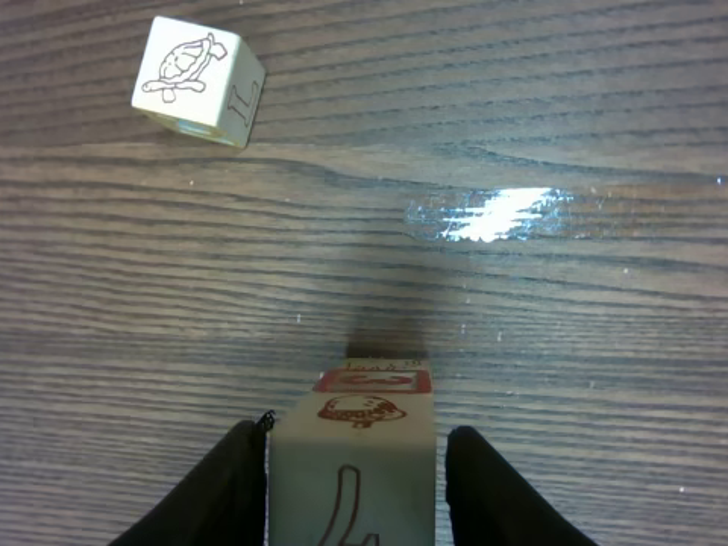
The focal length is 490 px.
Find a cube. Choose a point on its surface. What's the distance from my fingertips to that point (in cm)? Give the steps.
Where the fingertips would meet: pixel (367, 452), depth ≈ 9.5 cm
Cube: pixel (202, 73), depth ≈ 15.5 cm
Forward = object depth - fingertip depth = 15.5 - 9.5 = 6.0 cm
Right of the fingertips ≈ -5.3 cm
Down from the fingertips ≈ -9.8 cm
Total distance = √(forward² + right² + down²) = √(6.0² + (-5.3)² + (-9.8)²) = 12.7 cm
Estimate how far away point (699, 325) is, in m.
0.168
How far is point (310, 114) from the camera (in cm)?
18.2
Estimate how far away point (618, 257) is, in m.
0.171
